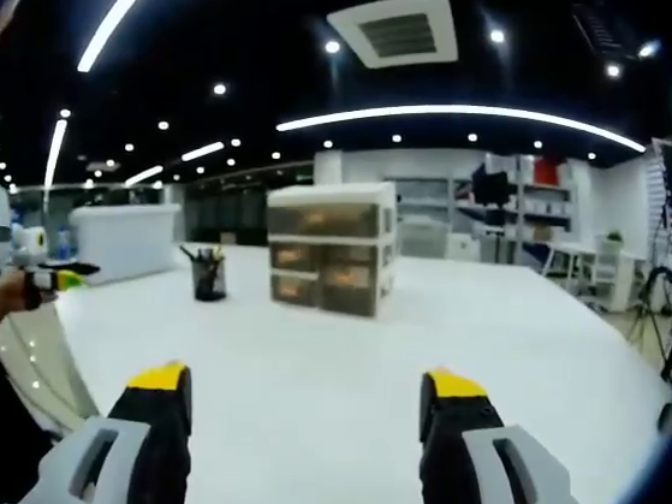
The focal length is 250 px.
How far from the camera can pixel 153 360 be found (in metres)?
0.26

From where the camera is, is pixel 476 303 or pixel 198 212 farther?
pixel 198 212

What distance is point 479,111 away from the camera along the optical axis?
2.84 m

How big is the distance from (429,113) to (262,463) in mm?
4855

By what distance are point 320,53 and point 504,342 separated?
3.15 meters

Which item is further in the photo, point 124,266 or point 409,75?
point 409,75

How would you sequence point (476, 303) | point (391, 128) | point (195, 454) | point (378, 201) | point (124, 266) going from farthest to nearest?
1. point (391, 128)
2. point (124, 266)
3. point (476, 303)
4. point (378, 201)
5. point (195, 454)

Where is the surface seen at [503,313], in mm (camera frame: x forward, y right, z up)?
(448, 359, -127)

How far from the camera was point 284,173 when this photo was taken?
553.0 centimetres

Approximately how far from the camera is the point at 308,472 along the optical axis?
0.14m

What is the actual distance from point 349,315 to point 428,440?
0.40 meters

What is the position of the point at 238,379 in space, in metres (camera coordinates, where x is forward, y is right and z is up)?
(0.256, -0.111, -0.150)

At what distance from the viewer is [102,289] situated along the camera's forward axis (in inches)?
19.91

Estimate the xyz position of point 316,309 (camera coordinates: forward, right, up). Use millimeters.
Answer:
(484, -36, -112)

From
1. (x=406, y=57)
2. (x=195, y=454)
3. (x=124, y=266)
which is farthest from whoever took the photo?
(x=406, y=57)

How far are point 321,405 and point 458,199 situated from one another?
5238 millimetres

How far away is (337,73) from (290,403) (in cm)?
350.8

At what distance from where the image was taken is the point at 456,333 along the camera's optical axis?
0.38 meters

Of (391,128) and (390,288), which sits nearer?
(390,288)

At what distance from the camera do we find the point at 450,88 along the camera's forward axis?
2.76 meters

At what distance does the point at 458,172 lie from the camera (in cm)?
475.7

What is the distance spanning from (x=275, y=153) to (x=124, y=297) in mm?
5539

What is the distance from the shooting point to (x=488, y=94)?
264.0cm
